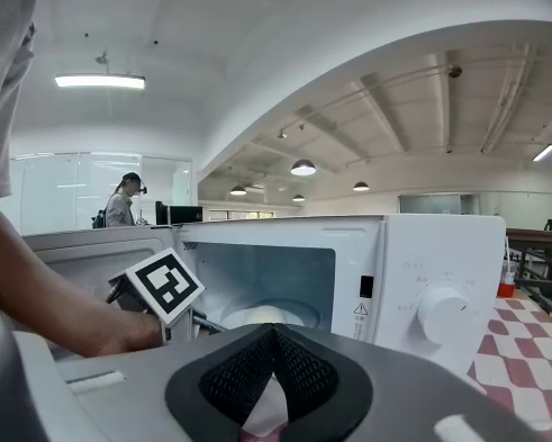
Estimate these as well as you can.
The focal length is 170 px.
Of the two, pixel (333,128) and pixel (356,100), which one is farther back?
Looks like pixel (333,128).
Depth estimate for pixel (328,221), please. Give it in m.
It's roughly 0.17m from the lens.
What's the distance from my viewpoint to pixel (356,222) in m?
0.16m.
